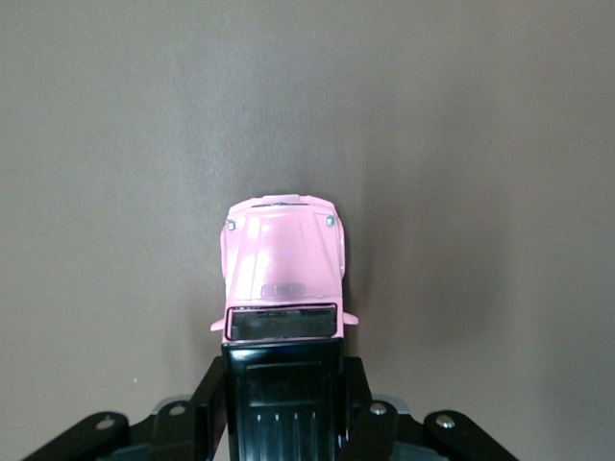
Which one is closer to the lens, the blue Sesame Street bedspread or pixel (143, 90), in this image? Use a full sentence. There isn't a blue Sesame Street bedspread in this view.
Pixel (254, 292) — depth? Use a full sentence. Along the camera's viewing axis, pixel (254, 292) is 14.2 cm out.
does pixel (320, 432) exceed 20 cm in distance from the camera
Return a boolean. False
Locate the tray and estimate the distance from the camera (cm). I don't see any tray in this image.
At which pixel can you see the jeep, and how far away, in cm? (283, 254), 14.5 cm
